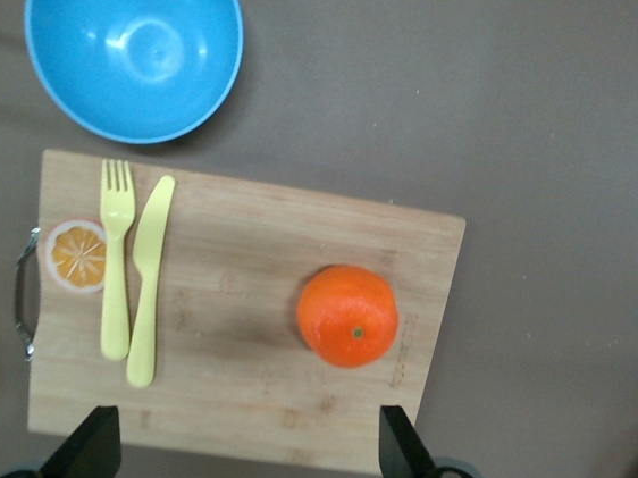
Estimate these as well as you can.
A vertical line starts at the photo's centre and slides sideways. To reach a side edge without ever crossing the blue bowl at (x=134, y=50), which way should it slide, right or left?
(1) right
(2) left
(1)
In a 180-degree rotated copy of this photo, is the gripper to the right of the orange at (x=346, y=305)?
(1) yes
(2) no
(1)
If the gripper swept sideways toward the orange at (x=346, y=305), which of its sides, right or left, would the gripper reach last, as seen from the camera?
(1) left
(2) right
(2)
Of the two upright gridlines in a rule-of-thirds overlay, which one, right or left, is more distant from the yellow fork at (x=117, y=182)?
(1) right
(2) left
(1)
